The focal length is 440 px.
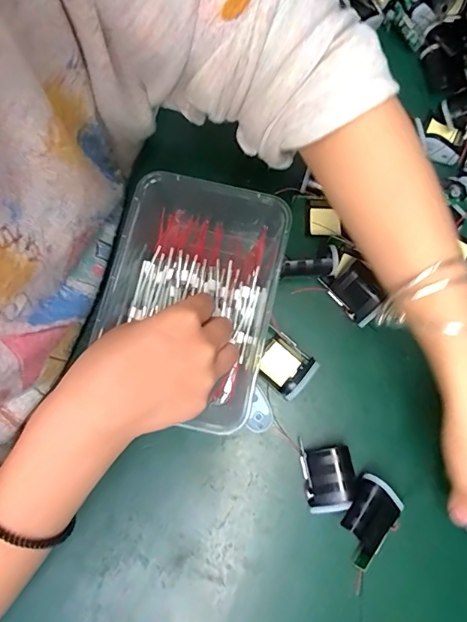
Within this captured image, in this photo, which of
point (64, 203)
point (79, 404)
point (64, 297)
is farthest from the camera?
point (64, 297)

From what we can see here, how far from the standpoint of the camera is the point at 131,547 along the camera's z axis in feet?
1.019

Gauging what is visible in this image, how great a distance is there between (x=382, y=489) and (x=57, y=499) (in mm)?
206

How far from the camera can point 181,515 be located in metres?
0.316

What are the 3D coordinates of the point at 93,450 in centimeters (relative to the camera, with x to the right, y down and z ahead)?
(-7.4, 7.4, 23.6)

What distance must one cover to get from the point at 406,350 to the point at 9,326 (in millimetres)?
281

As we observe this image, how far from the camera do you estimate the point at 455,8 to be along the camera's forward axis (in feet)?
1.201

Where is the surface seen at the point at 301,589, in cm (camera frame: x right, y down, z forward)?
(4.8, 19.4, 30.4)

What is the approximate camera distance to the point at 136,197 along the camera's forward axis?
30.4cm

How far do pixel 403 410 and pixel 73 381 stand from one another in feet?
0.781

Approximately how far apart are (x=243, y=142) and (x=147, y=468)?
0.237 m

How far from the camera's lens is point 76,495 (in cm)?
23.7

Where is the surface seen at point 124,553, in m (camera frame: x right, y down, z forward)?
(-0.076, 0.170, 0.310)

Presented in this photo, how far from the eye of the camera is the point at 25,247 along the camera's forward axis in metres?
0.250

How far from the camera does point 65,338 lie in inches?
12.07

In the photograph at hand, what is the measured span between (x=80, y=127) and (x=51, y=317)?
0.397 ft

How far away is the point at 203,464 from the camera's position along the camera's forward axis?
0.322 m

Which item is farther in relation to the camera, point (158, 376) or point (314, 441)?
point (314, 441)

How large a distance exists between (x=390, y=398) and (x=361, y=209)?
16.0cm

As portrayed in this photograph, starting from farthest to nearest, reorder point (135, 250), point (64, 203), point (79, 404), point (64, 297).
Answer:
point (135, 250)
point (64, 297)
point (64, 203)
point (79, 404)

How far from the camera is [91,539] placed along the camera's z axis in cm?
31.3

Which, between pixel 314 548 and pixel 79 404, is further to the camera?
pixel 314 548
